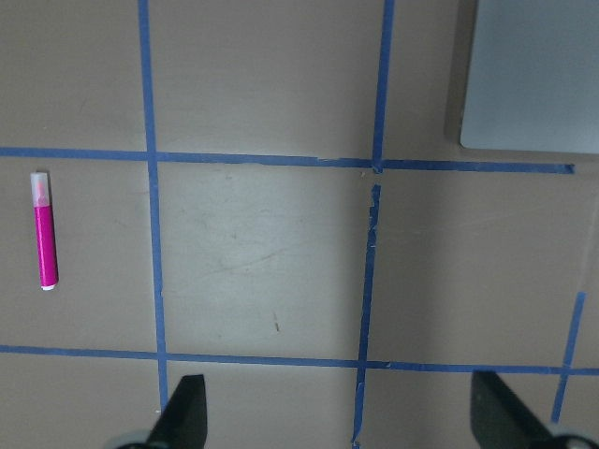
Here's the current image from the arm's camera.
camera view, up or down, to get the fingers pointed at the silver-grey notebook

In this camera frame, the fingers aim at the silver-grey notebook once they move up.

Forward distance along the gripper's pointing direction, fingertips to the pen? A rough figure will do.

Only counting the approach direction, the pen is forward of the fingertip plane by 31 cm.

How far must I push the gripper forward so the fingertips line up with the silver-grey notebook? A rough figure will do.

Measured along the approach axis, the fingertips are short of the silver-grey notebook by 28 cm.

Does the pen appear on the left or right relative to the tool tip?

For alignment with the pen, the direction of travel is left.

